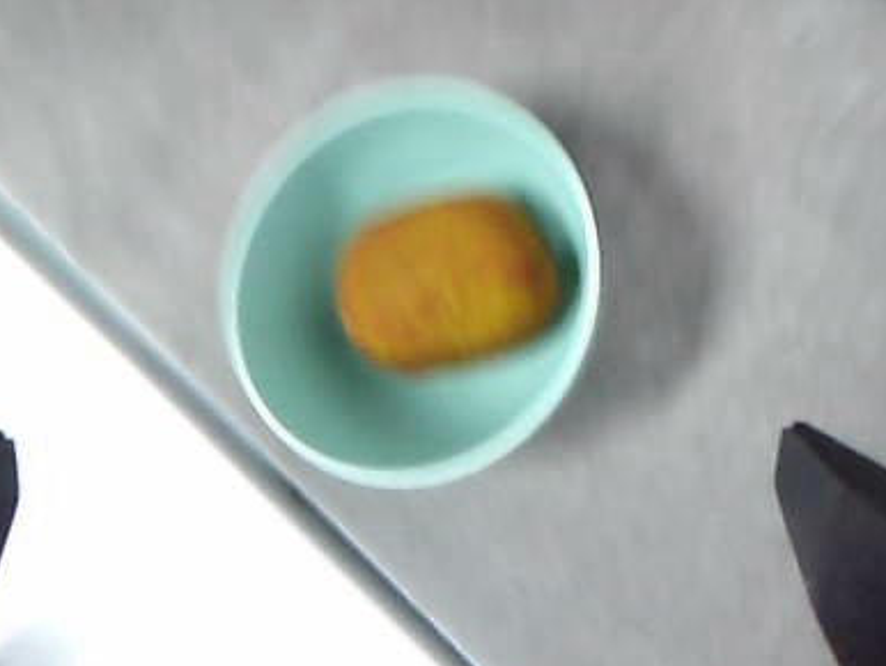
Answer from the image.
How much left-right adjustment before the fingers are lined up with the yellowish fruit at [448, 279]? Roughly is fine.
Right by 15 millimeters.

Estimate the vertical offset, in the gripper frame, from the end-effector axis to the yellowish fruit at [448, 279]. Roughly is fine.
Down by 57 millimeters.

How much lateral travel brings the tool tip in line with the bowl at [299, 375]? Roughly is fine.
Left by 32 millimeters.

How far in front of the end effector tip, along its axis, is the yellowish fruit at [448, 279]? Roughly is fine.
174 millimeters.

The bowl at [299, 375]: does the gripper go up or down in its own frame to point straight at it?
Down.

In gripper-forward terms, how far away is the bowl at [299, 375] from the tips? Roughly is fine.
183 millimeters.

